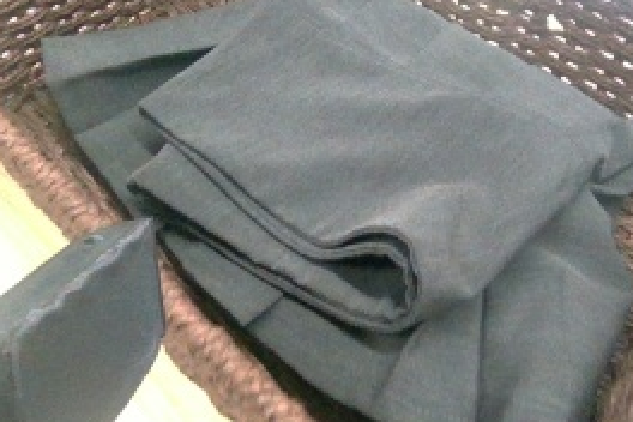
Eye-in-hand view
Guess the length of the cloth located at column 380, row 176. Report lengths in mm.
323 millimeters
